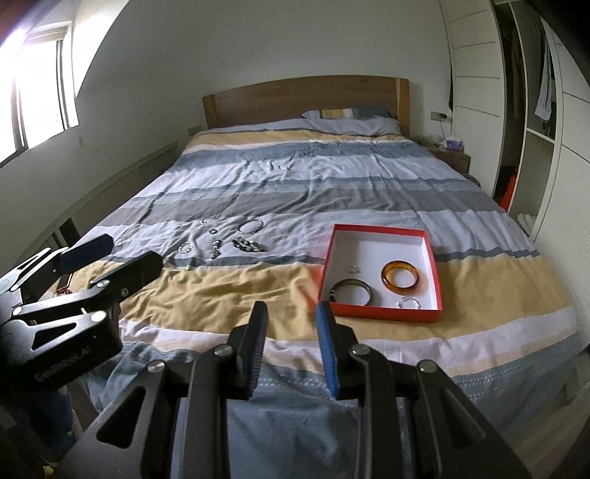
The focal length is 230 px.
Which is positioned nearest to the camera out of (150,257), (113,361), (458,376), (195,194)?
(150,257)

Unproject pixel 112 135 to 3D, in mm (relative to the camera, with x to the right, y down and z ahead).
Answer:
(-1401, -881, 1181)

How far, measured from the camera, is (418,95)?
144.1 cm

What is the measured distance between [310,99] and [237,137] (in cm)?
71.4

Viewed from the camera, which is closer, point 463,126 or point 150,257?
point 150,257

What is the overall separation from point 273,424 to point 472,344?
31.3 cm

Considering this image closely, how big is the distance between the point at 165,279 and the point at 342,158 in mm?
909

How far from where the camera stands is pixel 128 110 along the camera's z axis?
1273 millimetres

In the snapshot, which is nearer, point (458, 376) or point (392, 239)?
point (458, 376)

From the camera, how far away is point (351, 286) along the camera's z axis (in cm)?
39.5

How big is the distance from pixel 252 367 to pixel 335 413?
0.737 feet

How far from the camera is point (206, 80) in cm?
159.5

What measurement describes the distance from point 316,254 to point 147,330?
0.374 m

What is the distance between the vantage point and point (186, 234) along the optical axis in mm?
586

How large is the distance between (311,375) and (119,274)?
25.3 centimetres

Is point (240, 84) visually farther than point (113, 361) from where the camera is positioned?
Yes

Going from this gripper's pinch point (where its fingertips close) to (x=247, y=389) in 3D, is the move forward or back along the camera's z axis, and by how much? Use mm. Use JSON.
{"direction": "back", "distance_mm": 67}

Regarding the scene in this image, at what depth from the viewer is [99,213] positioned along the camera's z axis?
1194 mm

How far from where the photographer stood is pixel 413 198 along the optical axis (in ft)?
2.008

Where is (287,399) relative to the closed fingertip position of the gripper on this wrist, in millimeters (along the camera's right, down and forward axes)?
(-6, 147, 102)

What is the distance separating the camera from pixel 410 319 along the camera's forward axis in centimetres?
30.8

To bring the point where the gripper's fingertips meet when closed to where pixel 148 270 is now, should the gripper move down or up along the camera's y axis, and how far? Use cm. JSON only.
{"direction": "up", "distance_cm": 2.3}

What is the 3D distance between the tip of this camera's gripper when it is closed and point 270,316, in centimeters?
24.0

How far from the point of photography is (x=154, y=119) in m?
1.616

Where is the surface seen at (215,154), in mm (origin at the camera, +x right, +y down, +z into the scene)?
(-503, -612, 1340)

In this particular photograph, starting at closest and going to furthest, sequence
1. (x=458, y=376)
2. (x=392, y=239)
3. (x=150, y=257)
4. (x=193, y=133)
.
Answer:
(x=150, y=257), (x=458, y=376), (x=392, y=239), (x=193, y=133)

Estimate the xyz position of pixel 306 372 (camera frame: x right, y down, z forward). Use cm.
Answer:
(1.9, 16.3, 26.5)
